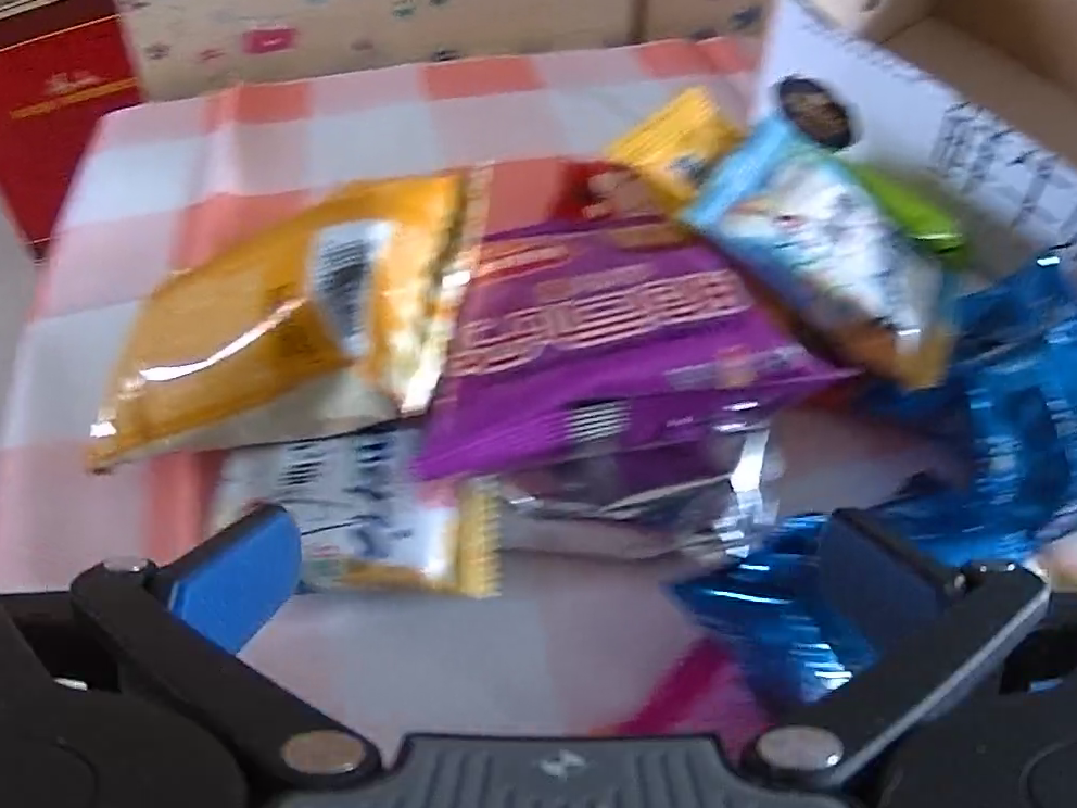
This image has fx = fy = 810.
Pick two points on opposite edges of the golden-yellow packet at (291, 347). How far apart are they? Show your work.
Actual span ≈ 5.4 cm
Opposite edges: (273, 227), (305, 437)
Apparent span = sqrt((305 - 273)^2 + (437 - 227)^2) = 212 px
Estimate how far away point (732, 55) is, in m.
0.40
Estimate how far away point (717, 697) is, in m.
0.18
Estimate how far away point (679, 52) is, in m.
0.40
